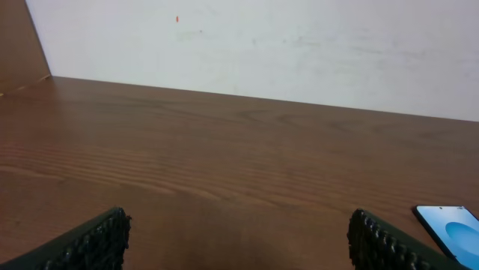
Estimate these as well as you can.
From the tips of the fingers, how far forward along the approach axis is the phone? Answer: That'd be 0.158 m.
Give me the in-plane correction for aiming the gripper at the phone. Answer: The move is 0.269 m to the right and 0.164 m down.
